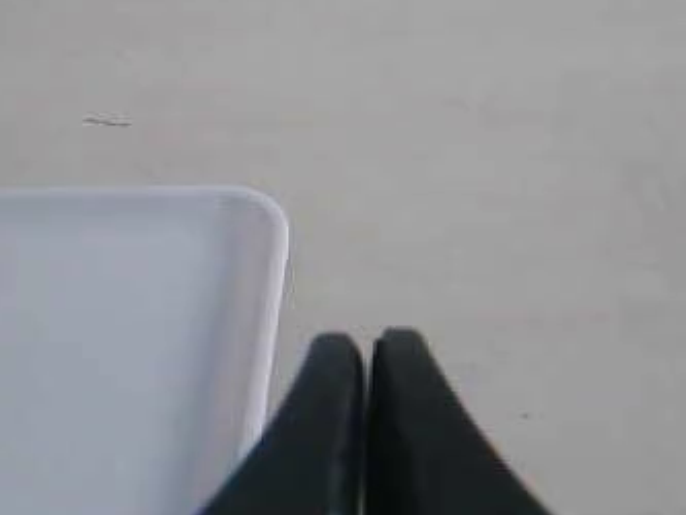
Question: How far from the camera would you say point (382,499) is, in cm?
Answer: 9.8

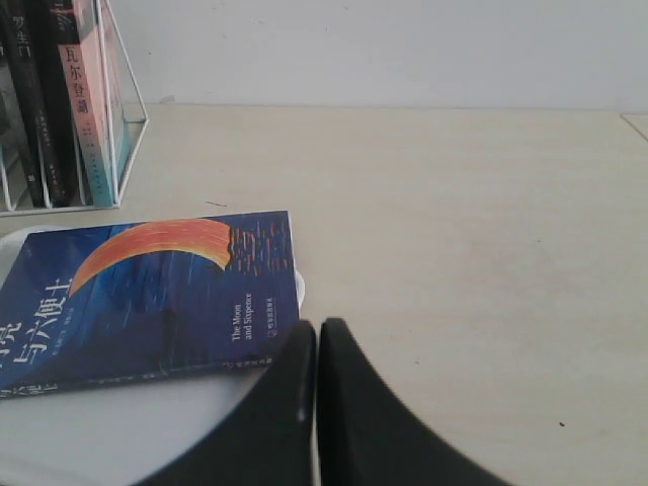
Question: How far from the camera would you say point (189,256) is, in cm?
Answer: 38.7

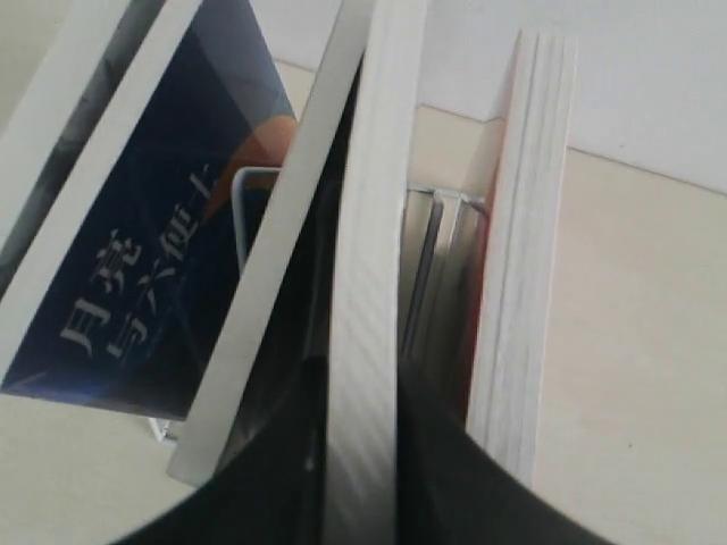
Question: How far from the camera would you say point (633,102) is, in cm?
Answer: 32.2

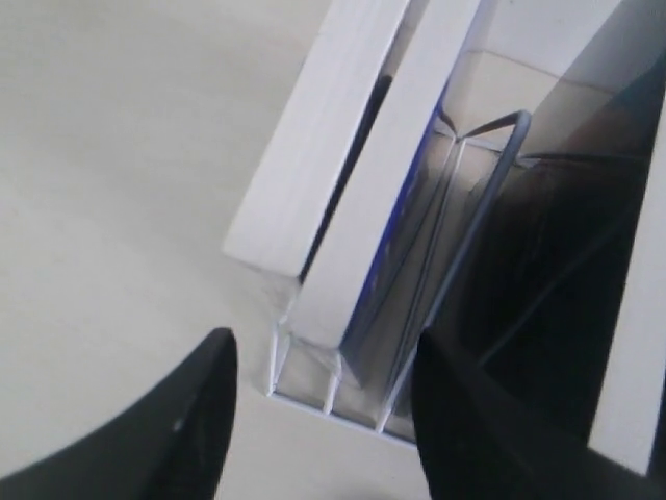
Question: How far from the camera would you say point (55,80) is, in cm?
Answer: 37.4

